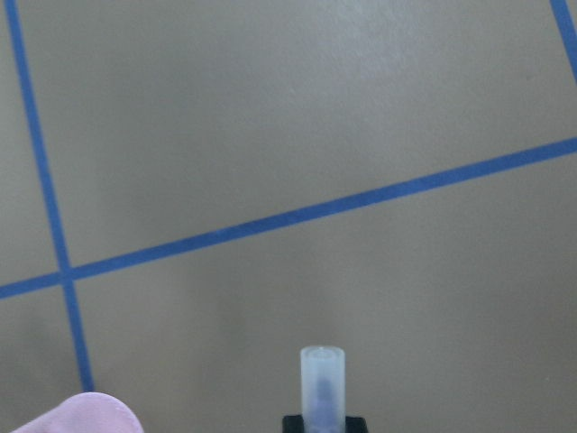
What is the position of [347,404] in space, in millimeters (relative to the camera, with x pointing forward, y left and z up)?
(292, -41, -133)

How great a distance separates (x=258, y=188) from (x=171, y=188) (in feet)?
0.225

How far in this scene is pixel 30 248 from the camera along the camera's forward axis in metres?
0.335

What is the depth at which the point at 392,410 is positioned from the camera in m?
0.288

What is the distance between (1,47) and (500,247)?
0.430 meters

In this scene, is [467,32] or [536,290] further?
[467,32]

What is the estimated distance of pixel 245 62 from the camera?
0.323 meters

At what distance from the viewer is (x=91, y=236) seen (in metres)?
0.329

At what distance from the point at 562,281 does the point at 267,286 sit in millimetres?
202

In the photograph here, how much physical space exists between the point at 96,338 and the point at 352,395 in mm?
198

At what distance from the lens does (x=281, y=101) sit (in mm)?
317

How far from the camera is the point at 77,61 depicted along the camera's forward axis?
34.2 cm

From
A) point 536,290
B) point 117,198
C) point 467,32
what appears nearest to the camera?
point 536,290

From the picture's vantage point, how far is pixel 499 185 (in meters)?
0.290

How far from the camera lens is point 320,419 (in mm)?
146

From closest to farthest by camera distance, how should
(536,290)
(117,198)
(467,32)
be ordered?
1. (536,290)
2. (467,32)
3. (117,198)

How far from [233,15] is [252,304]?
0.736ft

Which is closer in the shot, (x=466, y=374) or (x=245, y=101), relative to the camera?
(x=466, y=374)

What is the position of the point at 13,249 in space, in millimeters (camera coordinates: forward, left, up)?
(337, 223, -28)

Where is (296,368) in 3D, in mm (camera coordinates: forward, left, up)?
(299, -5, -110)

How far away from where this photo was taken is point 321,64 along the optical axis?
12.40 inches

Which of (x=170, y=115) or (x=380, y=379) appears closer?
(x=380, y=379)

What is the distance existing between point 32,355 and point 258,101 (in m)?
0.267
